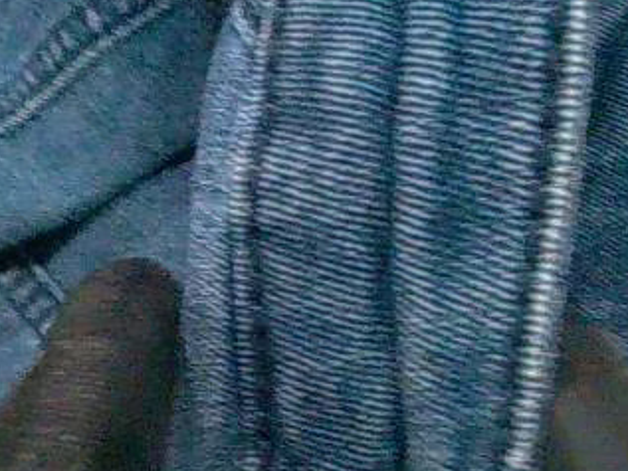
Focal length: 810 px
### Depth to pixel (294, 274), please.
8.4 cm

### If I'm looking through this camera, how far away is pixel (470, 145)?
7.8 cm

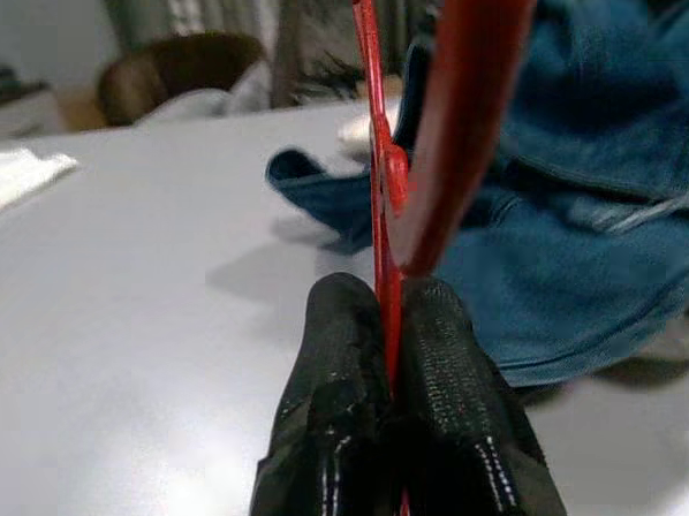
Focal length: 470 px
### Depth to pixel (73, 328), please.
29.7 cm

### If I'm looking through this camera, how far away is pixel (665, 382)?
21.0 cm

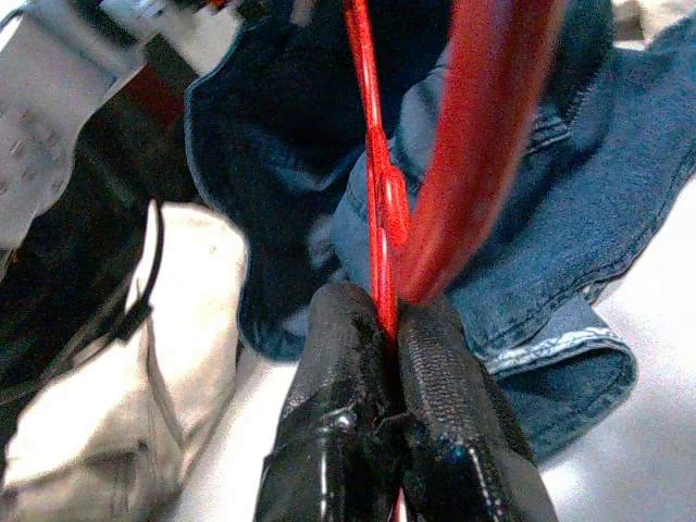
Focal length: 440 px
### Depth to pixel (582, 106), please.
25.3 cm

### If I'm looking through this camera, how far away is pixel (593, 430)?
16.7 cm

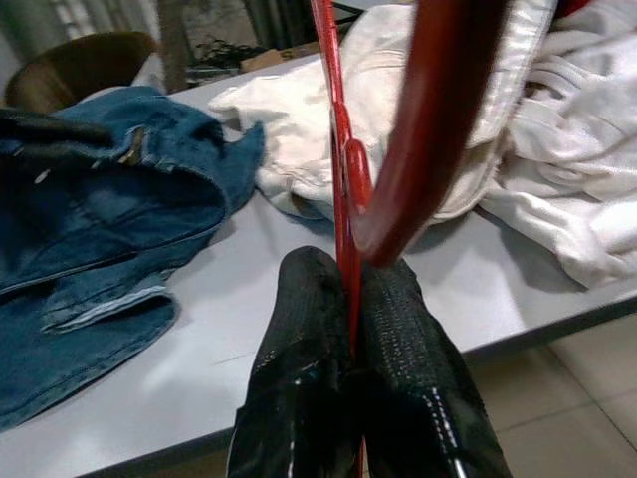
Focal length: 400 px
### Depth to pixel (419, 52), please.
4.4 cm

### If I'm looking through this camera, how far away is pixel (521, 51)?
26.9 cm

